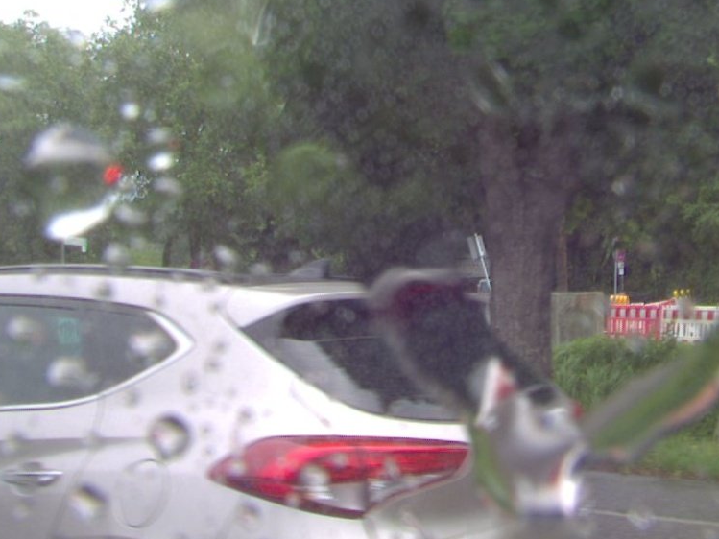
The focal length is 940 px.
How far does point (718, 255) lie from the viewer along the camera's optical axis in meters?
33.2

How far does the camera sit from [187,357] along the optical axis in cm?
257

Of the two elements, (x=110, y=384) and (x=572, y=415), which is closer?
(x=110, y=384)

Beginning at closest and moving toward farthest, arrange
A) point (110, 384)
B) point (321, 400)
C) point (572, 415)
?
point (321, 400), point (110, 384), point (572, 415)

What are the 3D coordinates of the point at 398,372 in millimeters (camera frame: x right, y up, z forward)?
(115, -287, 2724)

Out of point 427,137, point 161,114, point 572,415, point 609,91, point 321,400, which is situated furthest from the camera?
point 161,114

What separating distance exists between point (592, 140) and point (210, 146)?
45.2m

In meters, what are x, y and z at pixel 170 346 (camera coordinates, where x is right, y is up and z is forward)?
(-0.51, -0.20, 2.60)

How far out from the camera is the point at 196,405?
249cm

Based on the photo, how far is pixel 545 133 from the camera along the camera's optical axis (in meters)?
8.56

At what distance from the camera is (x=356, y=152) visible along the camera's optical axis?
9434mm

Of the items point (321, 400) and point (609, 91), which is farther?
point (609, 91)

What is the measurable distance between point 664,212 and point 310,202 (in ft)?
139

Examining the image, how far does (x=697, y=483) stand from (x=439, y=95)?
3.83 meters

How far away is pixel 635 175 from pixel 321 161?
3031mm

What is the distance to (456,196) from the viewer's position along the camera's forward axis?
994 cm

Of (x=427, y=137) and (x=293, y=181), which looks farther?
(x=293, y=181)

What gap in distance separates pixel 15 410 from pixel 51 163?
139 ft

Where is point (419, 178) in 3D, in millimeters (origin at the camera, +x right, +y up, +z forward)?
(580, 833, 9065)

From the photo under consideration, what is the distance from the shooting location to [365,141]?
8579mm

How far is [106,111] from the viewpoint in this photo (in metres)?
69.5

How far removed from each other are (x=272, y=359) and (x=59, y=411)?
2.23ft

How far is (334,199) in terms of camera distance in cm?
4684
